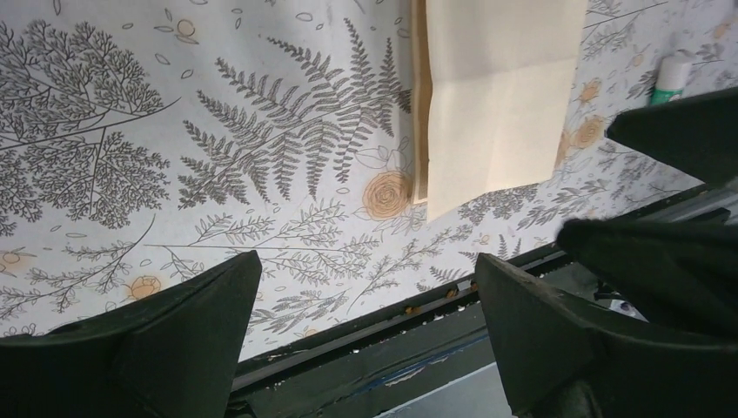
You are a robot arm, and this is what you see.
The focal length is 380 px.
Please compare pixel (x=551, y=350) and pixel (x=179, y=44) and say which is nearer to the camera. Answer: pixel (x=551, y=350)
What's the camera depth reading for pixel (x=471, y=176) (inches)? Number only. Answer: 11.2
Which is the closer of the two, pixel (x=591, y=216) or pixel (x=508, y=178)? Answer: pixel (x=508, y=178)
Between pixel (x=551, y=350) and pixel (x=546, y=231), how far is it (inches)? Number only. Answer: 12.2
For this image, determine the depth of pixel (x=469, y=246). [inches] Number only. Answer: 13.3
Tell me how far it is between pixel (x=179, y=44) and pixel (x=591, y=216). [inches] Number only. Answer: 15.7
what is distance of pixel (x=546, y=231) to the camera
[inches] Number only. Answer: 14.5
What's the spatial distance between pixel (x=469, y=246) and pixel (x=471, y=176) (inches)? Number only. Answer: 3.1
